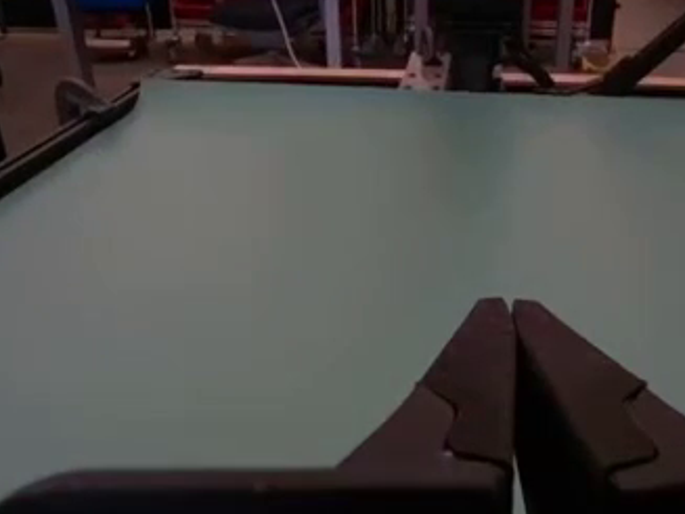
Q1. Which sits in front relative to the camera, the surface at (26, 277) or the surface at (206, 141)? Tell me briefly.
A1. the surface at (26, 277)

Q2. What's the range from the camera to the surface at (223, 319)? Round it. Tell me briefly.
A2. Maybe 40 cm.

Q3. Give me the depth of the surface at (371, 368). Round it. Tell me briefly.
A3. 35 cm from the camera.

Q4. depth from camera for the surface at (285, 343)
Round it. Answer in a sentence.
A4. The surface at (285, 343) sits about 37 cm away.

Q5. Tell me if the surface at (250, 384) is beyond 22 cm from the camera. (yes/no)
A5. Yes

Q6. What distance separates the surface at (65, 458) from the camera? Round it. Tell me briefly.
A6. Looks like 32 cm.

